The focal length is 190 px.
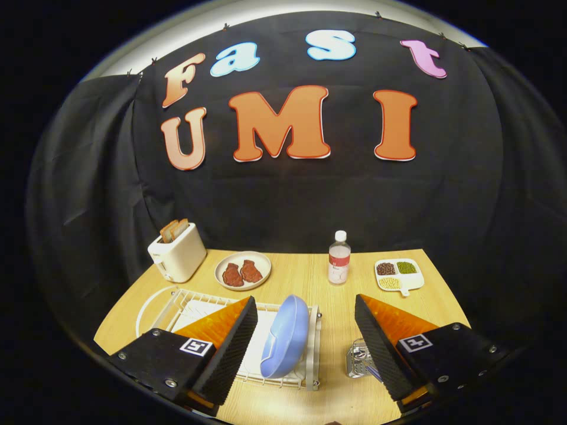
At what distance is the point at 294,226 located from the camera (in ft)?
2.327

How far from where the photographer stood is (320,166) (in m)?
0.600

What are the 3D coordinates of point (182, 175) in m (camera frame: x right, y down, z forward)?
(-0.432, -0.181, 0.730)

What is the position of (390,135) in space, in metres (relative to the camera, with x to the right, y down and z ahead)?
(0.331, -0.289, 0.504)

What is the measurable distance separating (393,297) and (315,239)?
1.231 feet

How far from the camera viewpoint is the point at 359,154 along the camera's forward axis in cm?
55.5

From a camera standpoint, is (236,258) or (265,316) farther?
(236,258)

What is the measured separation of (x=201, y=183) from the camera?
0.723m

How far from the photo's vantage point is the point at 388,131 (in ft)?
1.643

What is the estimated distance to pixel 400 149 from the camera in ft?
1.685

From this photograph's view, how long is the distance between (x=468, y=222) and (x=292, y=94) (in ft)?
2.876

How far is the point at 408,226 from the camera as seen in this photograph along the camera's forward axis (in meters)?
0.610

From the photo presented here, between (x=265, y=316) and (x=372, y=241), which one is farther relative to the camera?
(x=372, y=241)

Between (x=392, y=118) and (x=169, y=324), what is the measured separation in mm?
951

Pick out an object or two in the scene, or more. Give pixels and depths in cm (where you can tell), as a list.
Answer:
- wooden table [298,274]: 55.5 cm
- white wire dish rack [180,304]

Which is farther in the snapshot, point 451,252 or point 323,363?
point 451,252

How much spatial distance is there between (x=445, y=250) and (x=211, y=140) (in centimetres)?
106.9

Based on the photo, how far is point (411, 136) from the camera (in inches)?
19.05
